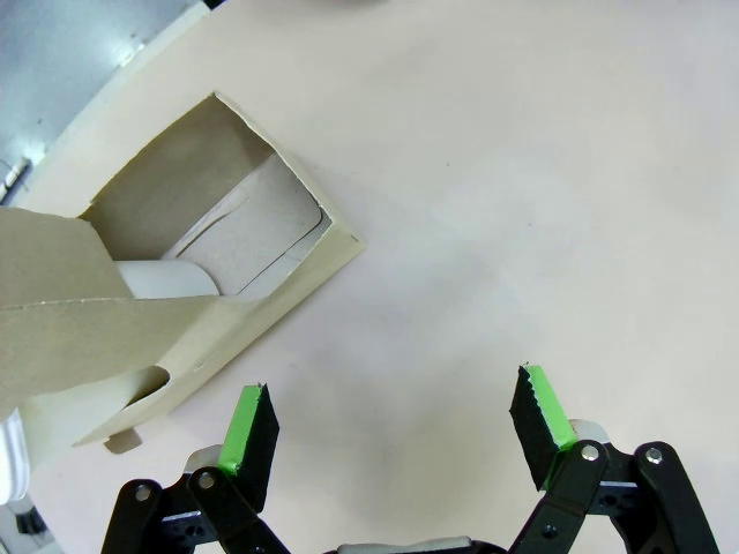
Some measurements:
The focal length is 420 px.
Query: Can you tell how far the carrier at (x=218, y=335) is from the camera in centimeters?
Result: 18.7 centimeters
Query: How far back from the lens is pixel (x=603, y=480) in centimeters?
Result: 8.6 centimeters
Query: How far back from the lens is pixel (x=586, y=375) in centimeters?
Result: 21.9 centimeters
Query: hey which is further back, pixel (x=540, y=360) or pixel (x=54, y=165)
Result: pixel (x=54, y=165)
